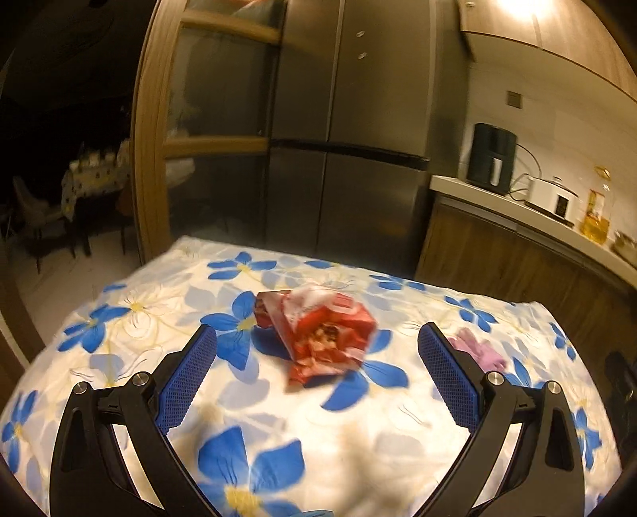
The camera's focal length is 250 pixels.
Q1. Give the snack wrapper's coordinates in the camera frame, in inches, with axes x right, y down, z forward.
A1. (0.3, 2.2, 7.6)

